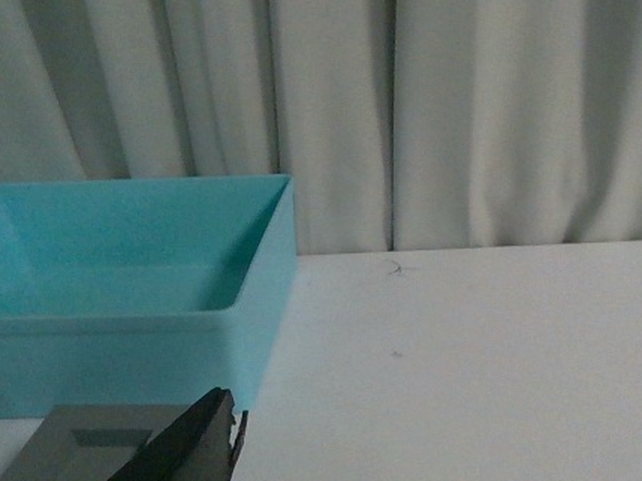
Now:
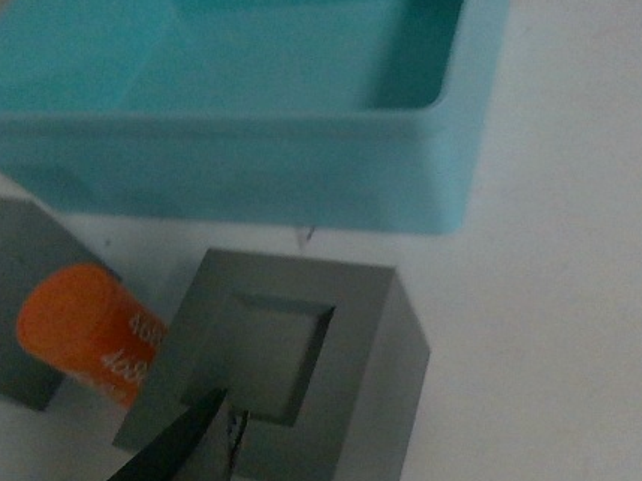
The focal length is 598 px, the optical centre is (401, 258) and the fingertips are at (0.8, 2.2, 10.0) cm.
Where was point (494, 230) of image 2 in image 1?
[277, 407]
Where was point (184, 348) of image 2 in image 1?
[27, 471]
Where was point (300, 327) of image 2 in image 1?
[122, 455]
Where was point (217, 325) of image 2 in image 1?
[52, 461]
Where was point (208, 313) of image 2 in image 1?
[46, 452]
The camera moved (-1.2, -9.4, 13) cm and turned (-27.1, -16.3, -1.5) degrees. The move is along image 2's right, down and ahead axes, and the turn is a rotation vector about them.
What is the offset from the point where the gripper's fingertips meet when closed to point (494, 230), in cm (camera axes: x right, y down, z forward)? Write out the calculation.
In image 1: (277, 407)
Lens distortion: small
With the camera's turn undone = (277, 407) rotated by (27.1, 16.3, 1.5) degrees = (452, 116)
Disparity in y = 116 − 230 = -114 px
Pixels from centre = 116 − 258 = -142 px
Depth = (focal length × move down − pixels from centre × move ahead) / disparity = (598 × (-9.4) − (-142) × 13) / (-114) = (-5621.2 − (-1846)) / (-114) = -3775.2 / (-114) = 33.1 cm
Right of the camera = (x − centre x) × depth / focal length = (494 − 401) × 33.1 / 598 = 5.1 cm
Down from the camera = (y − centre y) × depth / focal length = (230 − 258) × 33.1 / 598 = -1.5 cm
From the fingertips = (right, down, depth) − fingertips = (5.1, -1.5, 33.1) − (0.8, 2.2, 10.0) = (4.3, -3.7, 23.1) cm
Would the fingertips close on that exact spot? no
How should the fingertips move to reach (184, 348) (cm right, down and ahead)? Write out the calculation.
In image 1: (27, 471)
Lens distortion: small
With the camera's turn undone = (27, 471) rotated by (27.1, 16.3, 1.5) degrees = (244, 164)
Disparity in y = 164 − 348 = -184 px
Pixels from centre = 164 − 258 = -94 px
Depth = (focal length × move down − pixels from centre × move ahead) / disparity = (598 × (-9.4) − (-94) × 13) / (-184) = (-5621.2 − (-1222)) / (-184) = -4399.2 / (-184) = 23.9 cm
Right of the camera = (x − centre x) × depth / focal length = (184 − 401) × 23.9 / 598 = -8.7 cm
Down from the camera = (y − centre y) × depth / focal length = (348 − 258) × 23.9 / 598 = 3.6 cm
From the fingertips = (right, down, depth) − fingertips = (-8.7, 3.6, 23.9) − (0.8, 2.2, 10.0) = (-9.5, 1.4, 13.9) cm
Would the fingertips close on that exact spot? no
